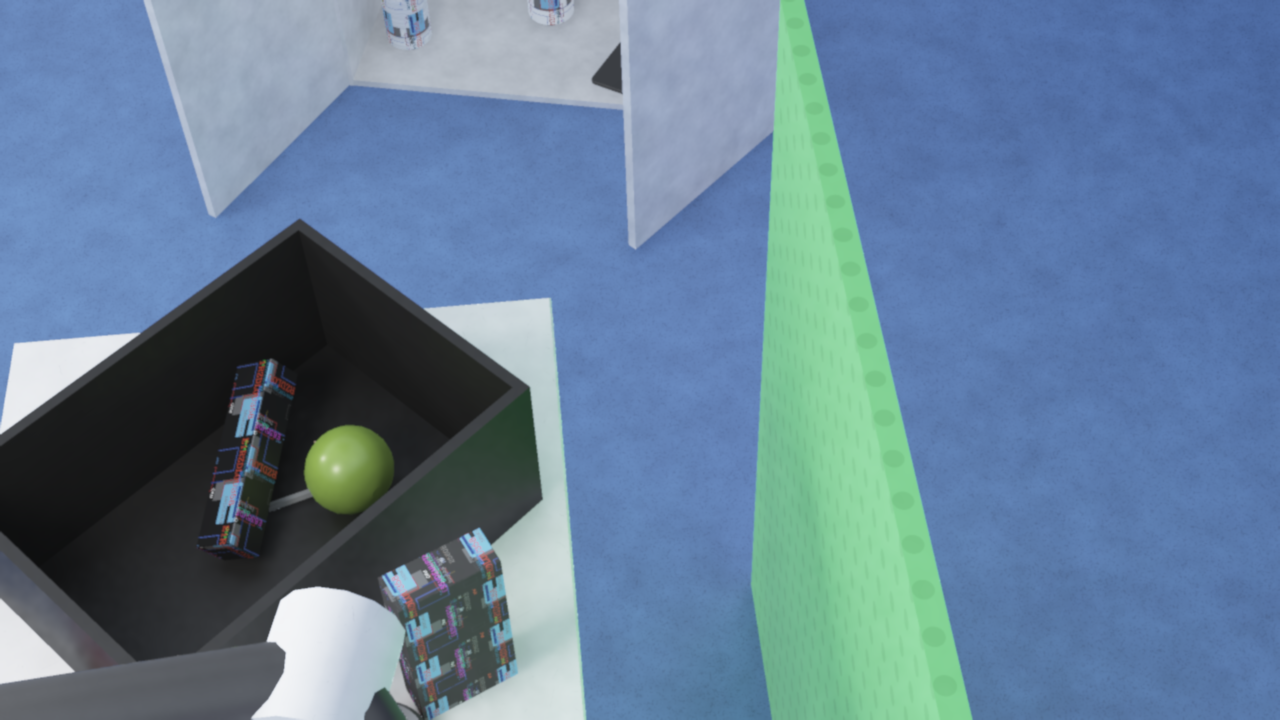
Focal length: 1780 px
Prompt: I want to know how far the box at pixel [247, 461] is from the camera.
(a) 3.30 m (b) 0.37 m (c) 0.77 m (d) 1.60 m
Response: (d)

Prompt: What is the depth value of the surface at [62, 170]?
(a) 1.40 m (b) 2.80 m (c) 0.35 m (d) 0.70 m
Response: (b)

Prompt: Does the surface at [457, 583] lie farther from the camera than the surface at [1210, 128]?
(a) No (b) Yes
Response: (a)

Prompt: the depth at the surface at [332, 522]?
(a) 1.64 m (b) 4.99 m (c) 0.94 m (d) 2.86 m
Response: (a)

